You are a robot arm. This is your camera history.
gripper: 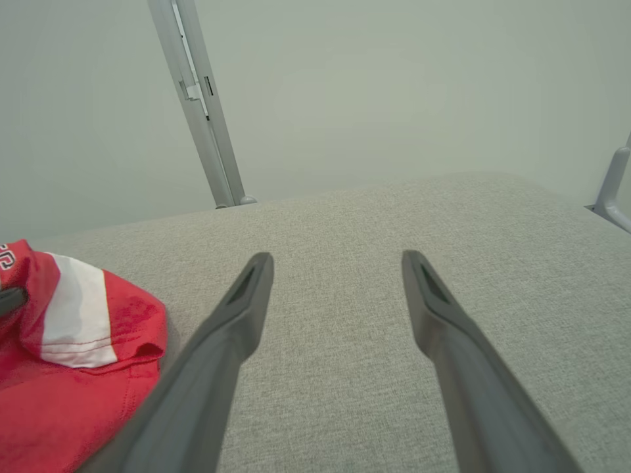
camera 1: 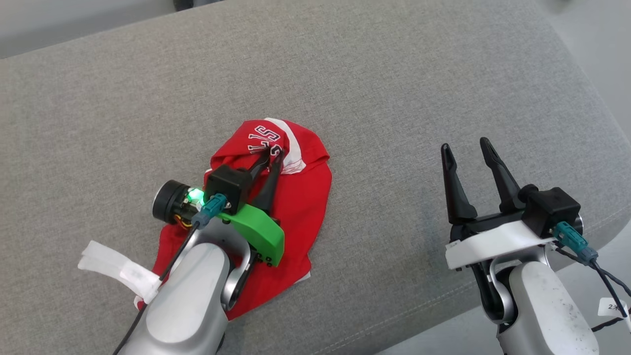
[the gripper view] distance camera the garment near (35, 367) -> 19.3 centimeters.
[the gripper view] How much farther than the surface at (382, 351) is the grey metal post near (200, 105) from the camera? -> 43.5 centimeters.
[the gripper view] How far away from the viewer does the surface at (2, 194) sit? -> 69.8 centimeters.
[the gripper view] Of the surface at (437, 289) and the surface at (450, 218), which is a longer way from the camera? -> The surface at (450, 218).
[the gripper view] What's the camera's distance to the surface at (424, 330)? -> 8.4 centimeters.
